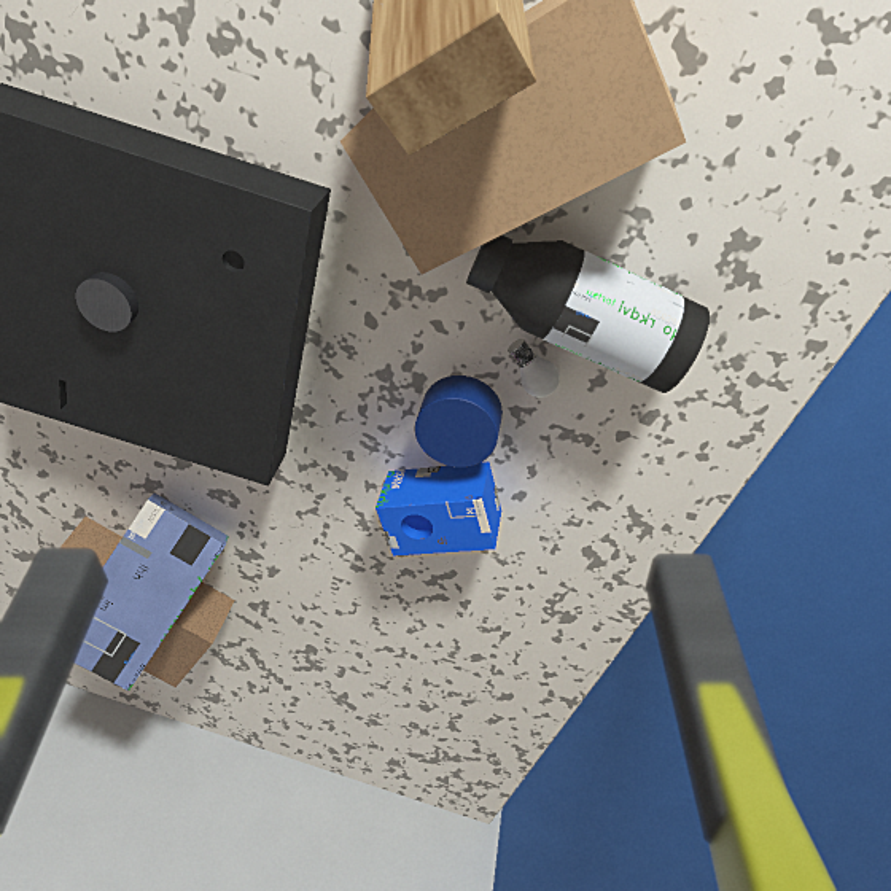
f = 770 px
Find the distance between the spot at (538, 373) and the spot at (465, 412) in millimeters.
~49 mm
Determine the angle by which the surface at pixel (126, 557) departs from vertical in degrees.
~55 deg
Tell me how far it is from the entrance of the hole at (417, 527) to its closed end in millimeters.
~8 mm
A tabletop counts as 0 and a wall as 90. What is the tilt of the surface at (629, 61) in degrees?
~0 deg
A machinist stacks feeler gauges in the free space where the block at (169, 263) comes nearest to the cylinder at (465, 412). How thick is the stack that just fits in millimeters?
~80 mm
